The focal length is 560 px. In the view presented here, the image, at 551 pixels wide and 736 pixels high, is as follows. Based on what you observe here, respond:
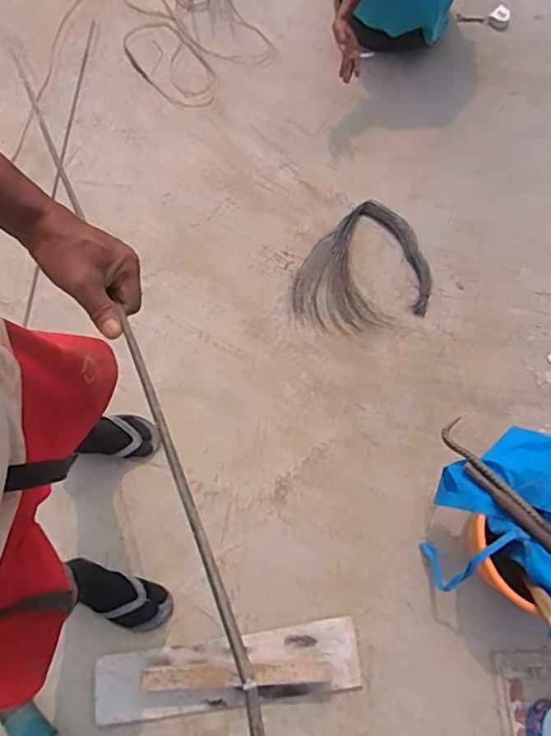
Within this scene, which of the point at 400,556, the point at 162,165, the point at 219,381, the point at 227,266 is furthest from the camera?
the point at 162,165

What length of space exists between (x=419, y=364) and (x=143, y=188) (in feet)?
3.565

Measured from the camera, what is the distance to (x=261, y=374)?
1.581 metres

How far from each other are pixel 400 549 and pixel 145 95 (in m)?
1.880

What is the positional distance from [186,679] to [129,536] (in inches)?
14.04

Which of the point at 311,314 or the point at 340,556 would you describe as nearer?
the point at 340,556

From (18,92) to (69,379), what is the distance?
6.828 ft

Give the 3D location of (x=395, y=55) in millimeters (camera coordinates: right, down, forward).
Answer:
(506, -1311, 2333)

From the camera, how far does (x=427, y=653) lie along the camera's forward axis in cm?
128.9

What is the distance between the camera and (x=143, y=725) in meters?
1.219

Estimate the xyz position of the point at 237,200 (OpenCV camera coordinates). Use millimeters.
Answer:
(-129, -565, 1875)

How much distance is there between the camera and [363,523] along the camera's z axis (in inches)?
55.10

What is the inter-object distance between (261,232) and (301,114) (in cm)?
59.4

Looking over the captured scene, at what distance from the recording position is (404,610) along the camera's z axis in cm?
132.2

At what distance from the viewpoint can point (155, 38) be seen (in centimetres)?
228.1

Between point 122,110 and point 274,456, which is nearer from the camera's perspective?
point 274,456

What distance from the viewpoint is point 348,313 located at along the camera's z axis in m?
1.677

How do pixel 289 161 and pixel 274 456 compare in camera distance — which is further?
pixel 289 161

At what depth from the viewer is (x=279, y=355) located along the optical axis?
160.6cm

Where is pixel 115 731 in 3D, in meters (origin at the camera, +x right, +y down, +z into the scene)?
(-0.350, 0.795, 1.216)

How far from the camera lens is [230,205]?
185.4 centimetres

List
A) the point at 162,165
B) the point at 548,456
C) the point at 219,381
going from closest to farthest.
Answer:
the point at 548,456
the point at 219,381
the point at 162,165

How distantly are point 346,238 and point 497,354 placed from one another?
0.604m
